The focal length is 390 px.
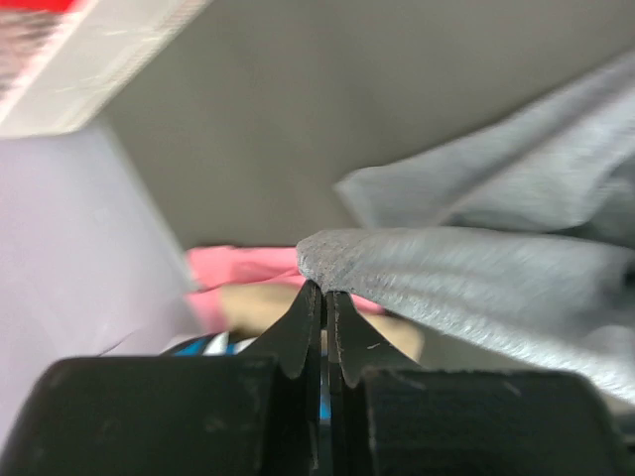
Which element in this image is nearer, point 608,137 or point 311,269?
point 311,269

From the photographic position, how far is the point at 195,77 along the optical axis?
340 mm

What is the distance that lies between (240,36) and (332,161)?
0.415 ft

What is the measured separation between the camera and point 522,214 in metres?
0.245

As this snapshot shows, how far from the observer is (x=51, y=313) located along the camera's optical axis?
359 millimetres

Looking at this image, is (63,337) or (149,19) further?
(63,337)

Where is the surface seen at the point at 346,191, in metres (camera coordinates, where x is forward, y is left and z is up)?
(0.321, -0.020, 0.039)

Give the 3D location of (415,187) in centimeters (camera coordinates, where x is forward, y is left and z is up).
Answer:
(29.6, -7.1, 3.9)

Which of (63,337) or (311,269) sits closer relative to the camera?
(311,269)

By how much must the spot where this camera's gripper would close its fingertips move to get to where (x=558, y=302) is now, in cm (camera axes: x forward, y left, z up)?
(5.5, -12.4, -1.5)

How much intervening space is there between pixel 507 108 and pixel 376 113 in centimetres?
9.0

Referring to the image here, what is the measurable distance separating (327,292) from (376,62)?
0.215 m

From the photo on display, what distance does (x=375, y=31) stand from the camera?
0.274m

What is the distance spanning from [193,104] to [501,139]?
0.260 meters

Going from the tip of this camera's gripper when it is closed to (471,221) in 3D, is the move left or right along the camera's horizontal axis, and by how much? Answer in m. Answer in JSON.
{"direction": "right", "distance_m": 0.102}

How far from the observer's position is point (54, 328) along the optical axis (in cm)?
35.6

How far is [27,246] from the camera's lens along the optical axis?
0.362m

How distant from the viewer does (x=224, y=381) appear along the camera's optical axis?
0.109 feet

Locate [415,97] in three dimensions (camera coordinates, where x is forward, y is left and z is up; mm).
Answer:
(279, -67, 102)

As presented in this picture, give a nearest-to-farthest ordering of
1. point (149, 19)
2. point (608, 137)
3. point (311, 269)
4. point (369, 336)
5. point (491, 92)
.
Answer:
1. point (369, 336)
2. point (311, 269)
3. point (608, 137)
4. point (491, 92)
5. point (149, 19)

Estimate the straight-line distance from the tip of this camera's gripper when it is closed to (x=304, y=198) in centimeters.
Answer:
19.7

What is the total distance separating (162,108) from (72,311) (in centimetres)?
21.6

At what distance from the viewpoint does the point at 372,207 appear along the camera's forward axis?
1.030 feet

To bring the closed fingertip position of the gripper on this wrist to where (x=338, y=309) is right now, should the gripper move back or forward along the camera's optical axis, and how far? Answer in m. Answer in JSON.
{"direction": "back", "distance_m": 0.042}

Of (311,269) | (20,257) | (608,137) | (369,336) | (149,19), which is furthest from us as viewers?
(20,257)

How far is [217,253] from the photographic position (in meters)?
0.378
